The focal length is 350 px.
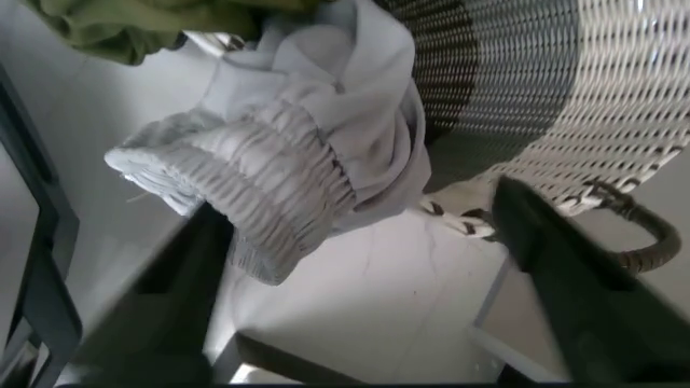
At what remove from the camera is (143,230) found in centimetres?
54.2

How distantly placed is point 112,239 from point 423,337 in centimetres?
69.2

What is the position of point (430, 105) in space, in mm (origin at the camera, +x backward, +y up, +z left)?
(-598, 153, -154)

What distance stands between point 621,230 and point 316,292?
68.9 cm

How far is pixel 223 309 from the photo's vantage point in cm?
61.7

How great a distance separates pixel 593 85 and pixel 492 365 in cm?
84.2

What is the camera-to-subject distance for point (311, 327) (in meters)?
0.702

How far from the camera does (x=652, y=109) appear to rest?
36.5cm

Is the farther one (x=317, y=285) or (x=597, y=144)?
(x=317, y=285)

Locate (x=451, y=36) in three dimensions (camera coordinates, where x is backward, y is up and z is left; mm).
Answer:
(-551, 252, -176)

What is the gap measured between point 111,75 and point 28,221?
0.903ft

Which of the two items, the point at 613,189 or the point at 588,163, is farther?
the point at 588,163

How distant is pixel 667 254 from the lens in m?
0.209

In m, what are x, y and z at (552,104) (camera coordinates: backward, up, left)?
(-0.456, 0.119, -0.281)

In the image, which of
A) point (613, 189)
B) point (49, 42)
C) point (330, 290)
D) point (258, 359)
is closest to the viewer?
point (613, 189)

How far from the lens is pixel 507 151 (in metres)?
0.429

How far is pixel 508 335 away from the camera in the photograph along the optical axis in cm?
83.1

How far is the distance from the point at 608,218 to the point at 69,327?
997 millimetres

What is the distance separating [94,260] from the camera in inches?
20.60

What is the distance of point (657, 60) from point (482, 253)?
0.565 m

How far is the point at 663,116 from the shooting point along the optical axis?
0.351 m

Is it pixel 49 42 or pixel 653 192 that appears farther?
pixel 653 192

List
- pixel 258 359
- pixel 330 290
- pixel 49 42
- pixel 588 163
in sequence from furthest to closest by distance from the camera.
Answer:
pixel 330 290 → pixel 258 359 → pixel 49 42 → pixel 588 163
